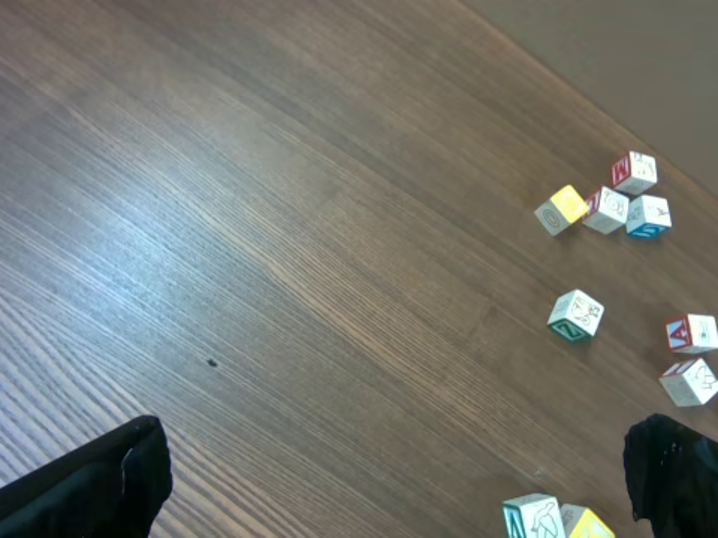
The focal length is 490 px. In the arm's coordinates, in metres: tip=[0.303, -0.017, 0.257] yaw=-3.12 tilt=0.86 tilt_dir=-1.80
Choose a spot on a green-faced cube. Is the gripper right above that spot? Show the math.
Green-faced cube: at (579, 311)
Spot straight below the gripper: (296, 454)
Offset right in the picture: about 0.220 m
Offset up in the picture: about 0.113 m
Picture right, in the arm's axes = (cos(yaw), sin(yaw)) = (cos(-3.12), sin(-3.12)) = (-1.000, -0.022)
Picture up, in the arm's axes = (-sin(yaw), cos(yaw)) = (0.022, -1.000)
Move = offset right * picture right + offset up * picture up = 0.220 * (-1.000, -0.022) + 0.113 * (0.022, -1.000) = (-0.218, -0.118) m
Target = tip + move = (0.303, -0.017) + (-0.218, -0.118) = (0.085, -0.135) m
Length of the move = sqrt((-0.218)^2 + (-0.118)^2) = 0.248 m
Lined up (within 0.02 m)? 0.248 >= 0.02, so no
